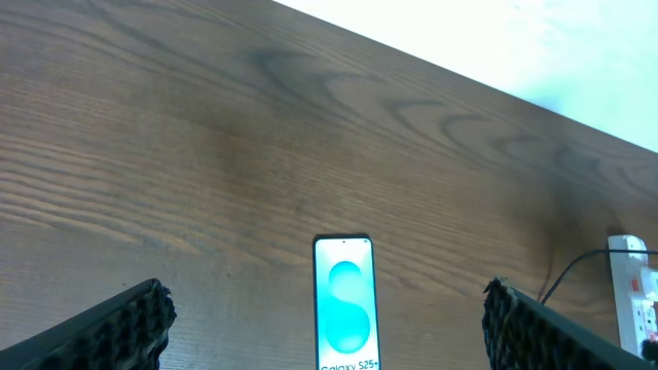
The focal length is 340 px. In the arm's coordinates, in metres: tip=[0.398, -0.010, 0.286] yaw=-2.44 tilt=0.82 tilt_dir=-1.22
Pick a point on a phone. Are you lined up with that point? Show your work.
Phone: at (343, 252)
Spot straight below the gripper: (235, 290)
Offset right in the picture: about 0.120 m
Offset up in the picture: about 0.045 m
Picture right, in the arm's axes = (cos(yaw), sin(yaw)) = (cos(-2.44), sin(-2.44)) = (-0.764, -0.645)
Picture up, in the arm's axes = (-sin(yaw), cos(yaw)) = (0.645, -0.764)
Move = offset right * picture right + offset up * picture up = 0.120 * (-0.764, -0.645) + 0.045 * (0.645, -0.764) = (-0.063, -0.112) m
New position = tip + move = (0.398, -0.010) + (-0.063, -0.112) = (0.335, -0.122) m
Length of the move = sqrt((-0.063)^2 + (-0.112)^2) = 0.129 m
Lined up (within 0.02 m)? 0.129 >= 0.02, so no
